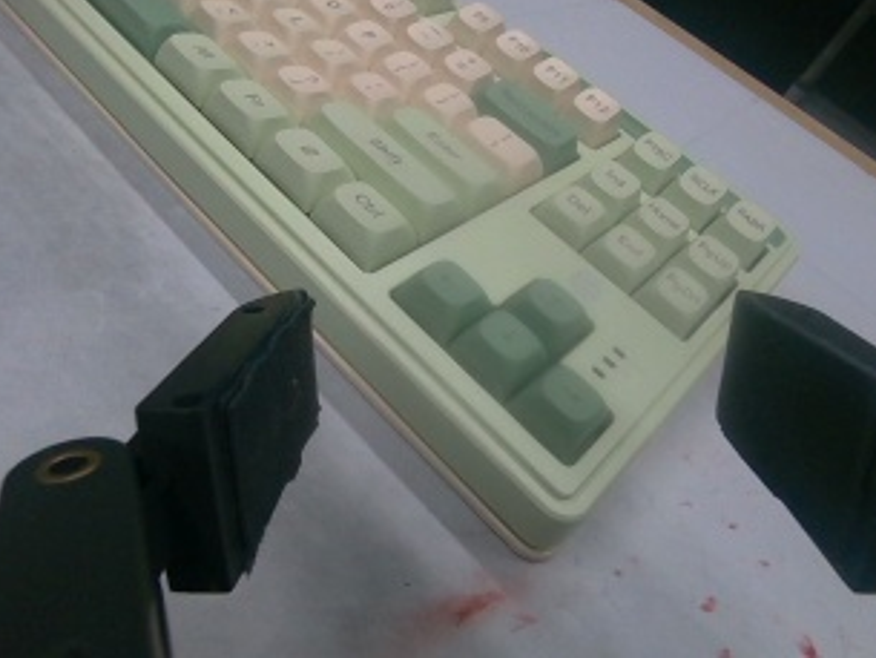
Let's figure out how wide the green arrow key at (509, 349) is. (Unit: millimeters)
16 millimeters or so.

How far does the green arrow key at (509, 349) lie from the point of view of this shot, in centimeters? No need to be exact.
It's 14 centimeters away.

